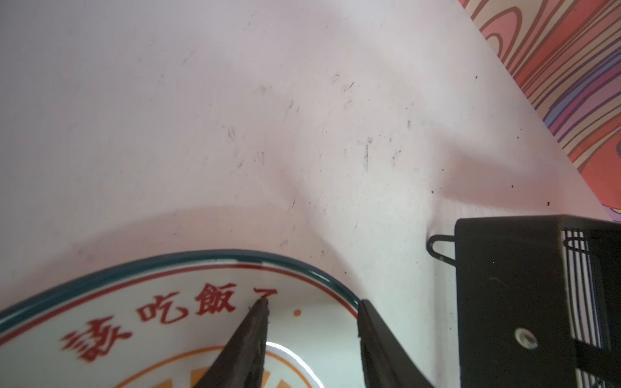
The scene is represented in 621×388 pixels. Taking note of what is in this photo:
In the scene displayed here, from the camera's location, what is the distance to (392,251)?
0.489 feet

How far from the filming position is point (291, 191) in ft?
0.394

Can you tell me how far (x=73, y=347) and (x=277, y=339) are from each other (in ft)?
0.243

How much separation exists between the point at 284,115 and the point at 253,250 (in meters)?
0.070

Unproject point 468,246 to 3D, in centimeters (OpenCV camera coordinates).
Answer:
(9.9, 3.3, 13.8)

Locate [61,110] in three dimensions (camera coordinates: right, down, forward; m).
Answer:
(-0.095, -0.028, 0.081)

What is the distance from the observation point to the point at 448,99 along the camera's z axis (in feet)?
0.649

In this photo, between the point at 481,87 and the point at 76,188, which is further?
the point at 481,87

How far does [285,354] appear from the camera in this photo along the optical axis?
10.7 centimetres

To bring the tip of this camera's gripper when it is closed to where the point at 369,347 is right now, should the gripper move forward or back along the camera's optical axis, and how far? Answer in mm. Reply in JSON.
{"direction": "back", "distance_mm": 17}

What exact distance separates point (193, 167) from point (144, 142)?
0.021 metres

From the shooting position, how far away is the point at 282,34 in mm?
127

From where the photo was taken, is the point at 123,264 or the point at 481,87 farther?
the point at 481,87

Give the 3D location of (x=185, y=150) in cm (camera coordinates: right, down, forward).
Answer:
(-5.8, -1.7, 9.9)

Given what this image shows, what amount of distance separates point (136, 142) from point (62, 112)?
0.024 meters

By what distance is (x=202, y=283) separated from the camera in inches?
3.67

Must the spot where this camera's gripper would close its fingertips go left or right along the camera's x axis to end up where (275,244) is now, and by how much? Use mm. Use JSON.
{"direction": "left", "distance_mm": 19}

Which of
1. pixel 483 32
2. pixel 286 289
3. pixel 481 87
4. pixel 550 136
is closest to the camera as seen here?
pixel 286 289

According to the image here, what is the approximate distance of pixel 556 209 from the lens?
285mm

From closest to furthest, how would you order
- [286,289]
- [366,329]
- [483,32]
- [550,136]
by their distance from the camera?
[366,329], [286,289], [483,32], [550,136]

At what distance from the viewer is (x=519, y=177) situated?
0.246 m

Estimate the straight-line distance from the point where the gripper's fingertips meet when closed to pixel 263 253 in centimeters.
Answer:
3.5

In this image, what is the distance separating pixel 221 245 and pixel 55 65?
89 mm

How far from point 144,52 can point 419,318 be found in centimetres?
21.4

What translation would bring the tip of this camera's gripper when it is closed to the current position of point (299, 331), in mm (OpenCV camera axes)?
(-6, 16, 16)

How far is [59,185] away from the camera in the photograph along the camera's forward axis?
0.080 m
